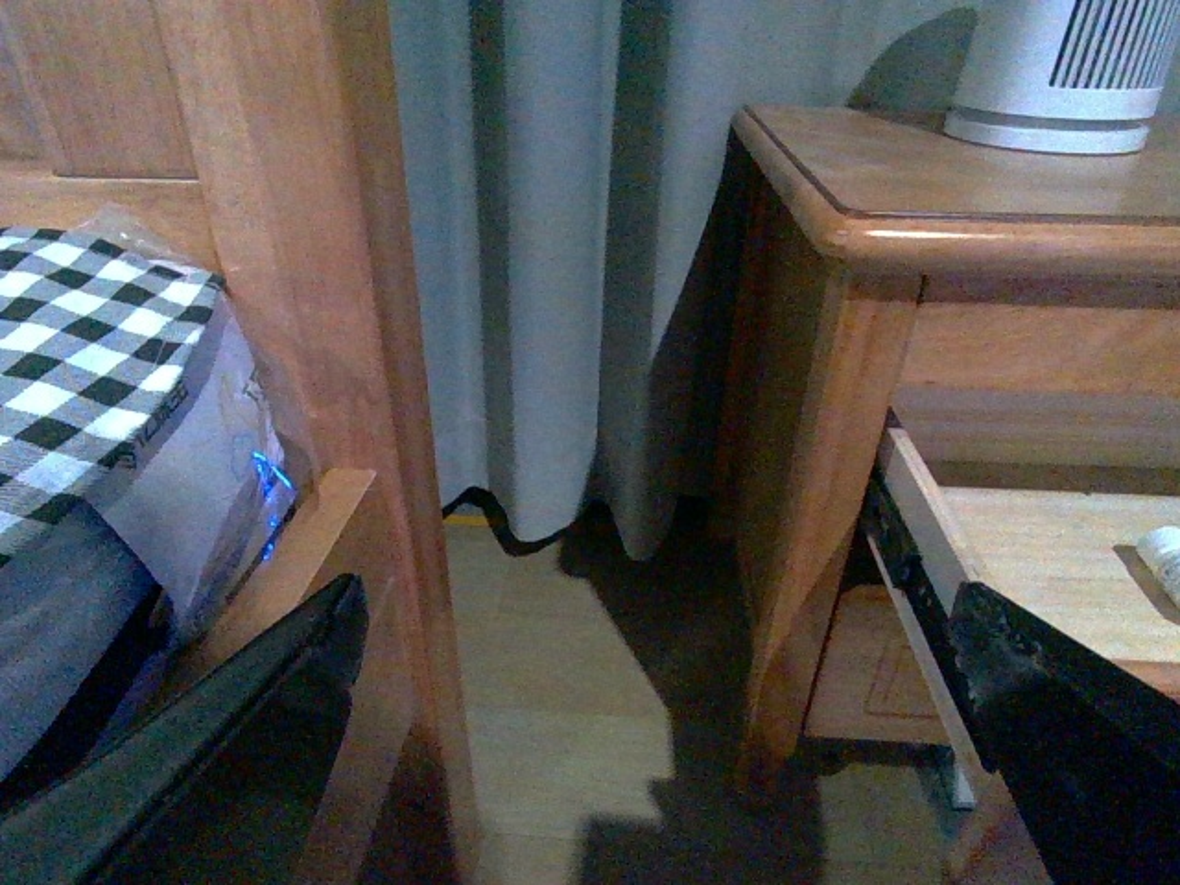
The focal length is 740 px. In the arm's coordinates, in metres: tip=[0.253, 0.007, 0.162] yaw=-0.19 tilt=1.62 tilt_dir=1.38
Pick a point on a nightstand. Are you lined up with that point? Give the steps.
Nightstand: pixel (812, 406)
Where the gripper would land if lowered straight down: below the picture
Offset right in the picture ≈ 0.120 m
Offset up in the picture ≈ 0.297 m
Picture right, in the arm's axes = (cos(yaw), sin(yaw)) = (cos(-0.19), sin(-0.19)) = (0.982, -0.189)
Picture up, in the arm's axes = (-sin(yaw), cos(yaw)) = (0.189, 0.982)
Move = offset right × picture right + offset up × picture up = 0.120 × (0.982, -0.189) + 0.297 × (0.189, 0.982) = (0.174, 0.269) m
Target = tip + move = (0.253, 0.007) + (0.174, 0.269) = (0.427, 0.276) m
Length of the move = √(0.174² + 0.269²) = 0.320 m
Lined up (within 0.02 m)? 0.320 ≥ 0.02, so no
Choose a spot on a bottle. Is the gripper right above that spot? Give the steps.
Bottle: pixel (1162, 565)
Where the gripper would land if lowered straight down: below the picture
Offset right in the picture ≈ 0.277 m
Offset up in the picture ≈ 0.211 m
Picture right, in the arm's axes = (cos(yaw), sin(yaw)) = (cos(-0.19), sin(-0.19)) = (0.982, -0.189)
Picture up, in the arm's axes = (-sin(yaw), cos(yaw)) = (0.189, 0.982)
Move = offset right × picture right + offset up × picture up = 0.277 × (0.982, -0.189) + 0.211 × (0.189, 0.982) = (0.312, 0.155) m
Target = tip + move = (0.253, 0.007) + (0.312, 0.155) = (0.565, 0.162) m
Length of the move = √(0.312² + 0.155²) = 0.348 m
Lined up (within 0.02 m)? 0.348 ≥ 0.02, so no
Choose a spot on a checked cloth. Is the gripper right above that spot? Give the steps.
Checked cloth: pixel (93, 351)
Where the gripper would land if lowered straight down: below the picture
Offset right in the picture ≈ -0.161 m
Offset up in the picture ≈ 0.134 m
Picture right, in the arm's axes = (cos(yaw), sin(yaw)) = (cos(-0.19), sin(-0.19)) = (0.982, -0.189)
Picture up, in the arm's axes = (-sin(yaw), cos(yaw)) = (0.189, 0.982)
Move = offset right × picture right + offset up × picture up = -0.161 × (0.982, -0.189) + 0.134 × (0.189, 0.982) = (-0.133, 0.162) m
Target = tip + move = (0.253, 0.007) + (-0.133, 0.162) = (0.120, 0.169) m
Length of the move = √((-0.133)² + 0.162²) = 0.210 m
Lined up (within 0.02 m)? 0.210 ≥ 0.02, so no
